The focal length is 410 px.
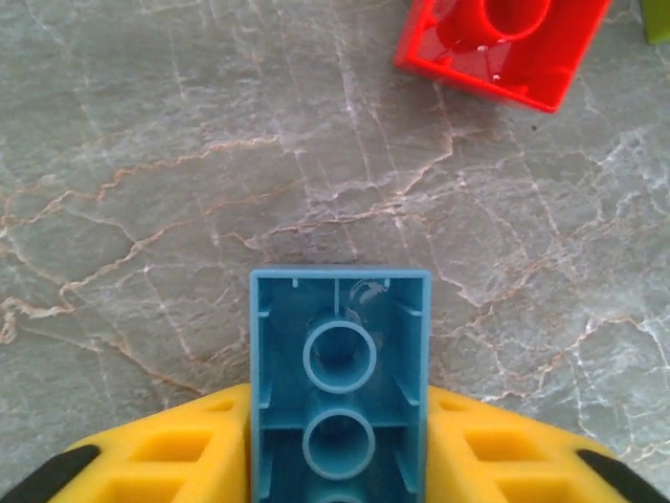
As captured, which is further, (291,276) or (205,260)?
(205,260)

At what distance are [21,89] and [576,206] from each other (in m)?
0.131

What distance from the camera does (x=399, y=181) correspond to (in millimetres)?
97

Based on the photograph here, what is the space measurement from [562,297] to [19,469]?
13.2 centimetres

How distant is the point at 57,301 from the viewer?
89 mm

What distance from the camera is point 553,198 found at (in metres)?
0.102

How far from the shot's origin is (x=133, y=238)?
9.1 cm

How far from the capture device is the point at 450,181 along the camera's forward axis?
0.099m

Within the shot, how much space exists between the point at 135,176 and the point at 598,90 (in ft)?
0.372

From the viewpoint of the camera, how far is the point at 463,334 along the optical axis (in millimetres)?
100

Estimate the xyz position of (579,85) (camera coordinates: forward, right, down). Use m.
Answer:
(0.102, 0.062, -0.042)

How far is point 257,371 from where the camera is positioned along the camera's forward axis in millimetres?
72

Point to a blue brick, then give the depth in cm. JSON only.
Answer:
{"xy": [339, 356], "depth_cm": 8.9}

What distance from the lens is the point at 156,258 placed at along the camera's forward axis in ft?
0.299

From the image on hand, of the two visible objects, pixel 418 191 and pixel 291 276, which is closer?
pixel 291 276

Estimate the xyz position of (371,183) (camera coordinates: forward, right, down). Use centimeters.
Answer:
(9.6, 1.0, -1.6)
